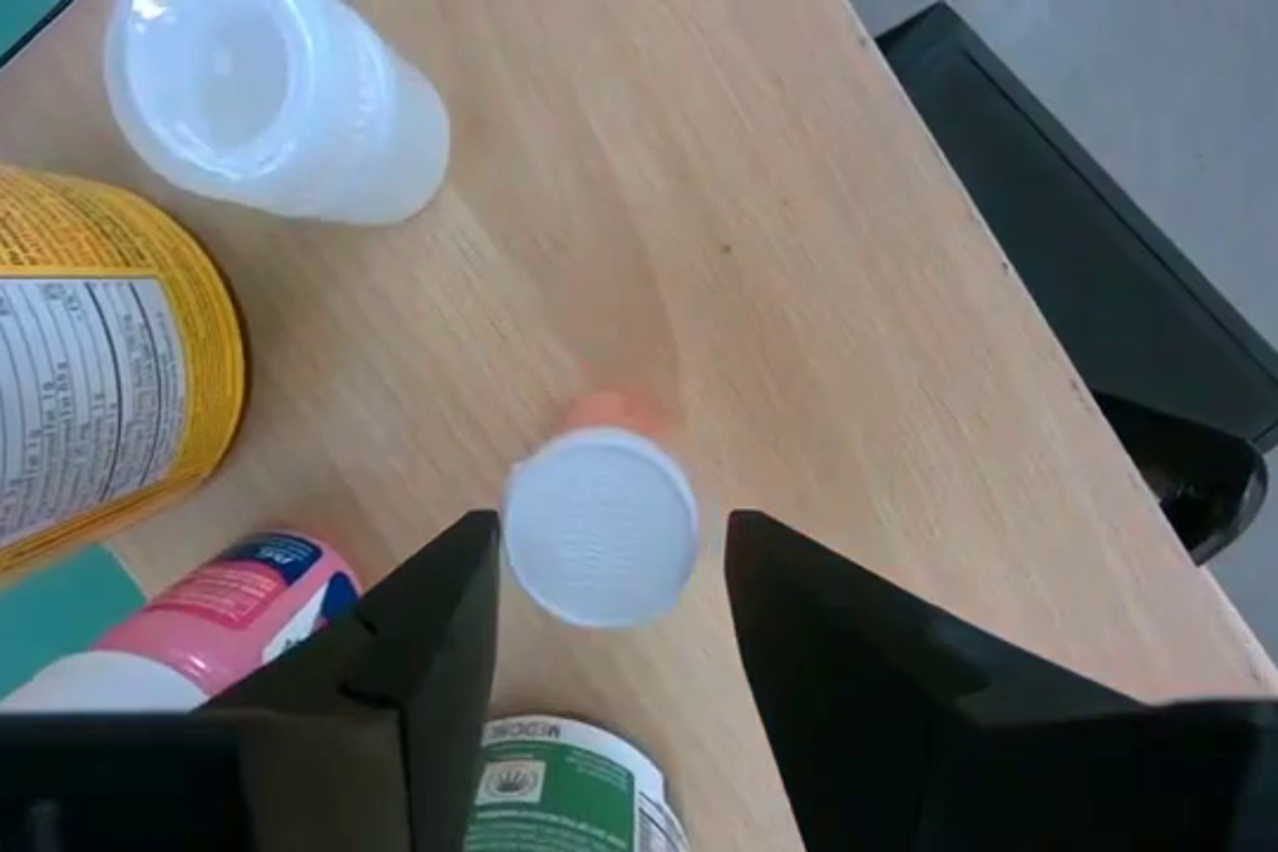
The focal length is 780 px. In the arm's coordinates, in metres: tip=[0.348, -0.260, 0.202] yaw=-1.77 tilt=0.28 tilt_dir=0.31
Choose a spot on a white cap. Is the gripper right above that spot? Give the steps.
White cap: pixel (602, 519)
Going straight down, the gripper lands at: (633, 557)
Offset right in the image ≈ -0.003 m
Offset up in the image ≈ 0.009 m
Image right, in the arm's axes = (cos(yaw), sin(yaw)) = (cos(-1.77), sin(-1.77)) = (-0.198, -0.980)
Image up, in the arm's axes = (-sin(yaw), cos(yaw)) = (0.980, -0.198)
Move = offset right · image right + offset up · image up = -0.003 · (-0.198, -0.980) + 0.009 · (0.980, -0.198) = (0.009, 0.001) m
Target = tip + move = (0.348, -0.260) + (0.009, 0.001) = (0.357, -0.259) m
Distance to move = √(0.009² + 0.001²) = 0.009 m
Lined up (within 0.02 m)? 0.009 < 0.02, so yes
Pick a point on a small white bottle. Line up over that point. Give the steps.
Small white bottle: pixel (275, 110)
Going straight down, the gripper lands at: (633, 557)
Offset right in the image ≈ -0.046 m
Offset up in the image ≈ 0.059 m
Image right, in the arm's axes = (cos(yaw), sin(yaw)) = (cos(-1.77), sin(-1.77)) = (-0.198, -0.980)
Image up, in the arm's axes = (-sin(yaw), cos(yaw)) = (0.980, -0.198)
Move = offset right · image right + offset up · image up = -0.046 · (-0.198, -0.980) + 0.059 · (0.980, -0.198) = (0.067, 0.033) m
Target = tip + move = (0.348, -0.260) + (0.067, 0.033) = (0.415, -0.227) m
Distance to move = √(0.067² + 0.033²) = 0.075 m
Lined up before the move (within 0.02 m)? 0.075 ≥ 0.02, so no
